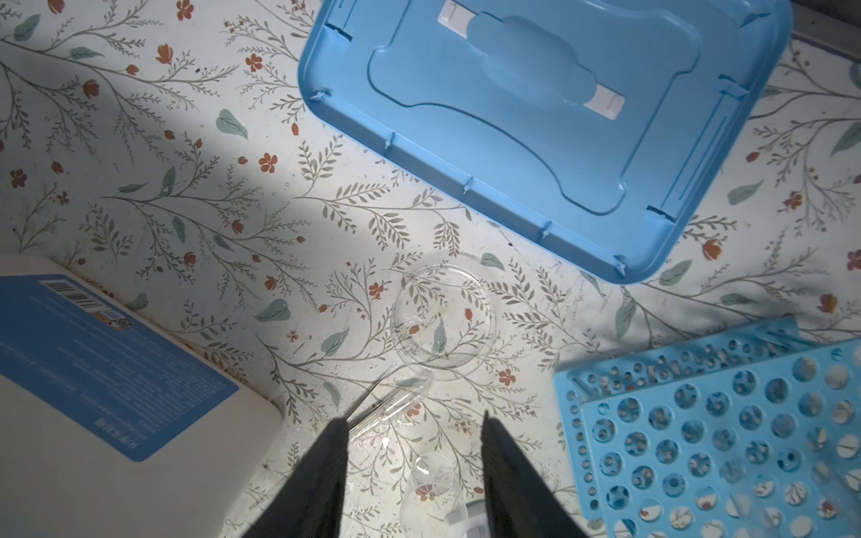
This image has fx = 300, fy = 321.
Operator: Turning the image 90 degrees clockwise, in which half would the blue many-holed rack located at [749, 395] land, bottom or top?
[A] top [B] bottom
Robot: [B] bottom
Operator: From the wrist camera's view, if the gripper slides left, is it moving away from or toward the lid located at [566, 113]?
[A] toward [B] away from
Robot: [B] away from
